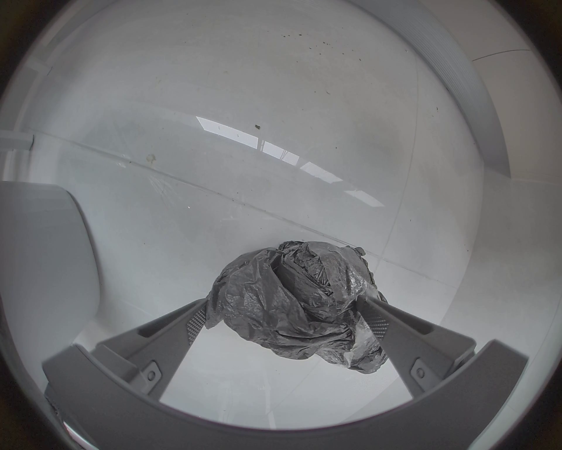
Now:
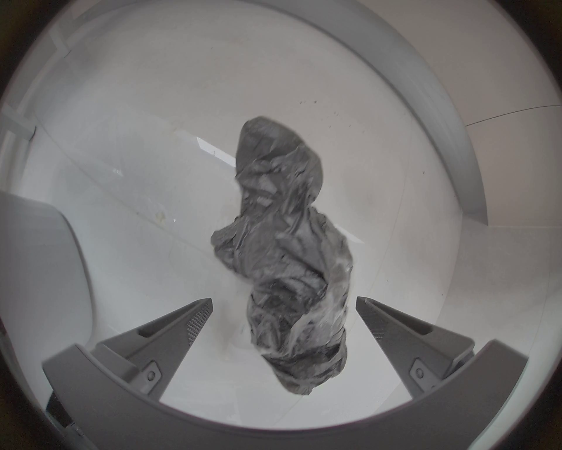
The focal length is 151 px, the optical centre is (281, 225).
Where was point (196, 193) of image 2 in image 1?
[182, 129]
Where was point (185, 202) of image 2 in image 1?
[172, 140]
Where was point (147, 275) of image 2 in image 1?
[142, 223]
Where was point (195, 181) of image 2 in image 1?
[180, 118]
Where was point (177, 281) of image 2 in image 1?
[170, 223]
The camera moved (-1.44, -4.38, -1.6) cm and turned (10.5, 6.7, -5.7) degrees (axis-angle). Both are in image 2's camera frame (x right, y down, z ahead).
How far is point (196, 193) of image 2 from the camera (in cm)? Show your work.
Match in image 1: (182, 129)
Lens distortion: too large to triangulate
Depth ≈ 12.3 cm
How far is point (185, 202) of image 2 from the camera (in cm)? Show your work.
Match in image 1: (172, 140)
Lens distortion: too large to triangulate
Depth ≈ 12.0 cm
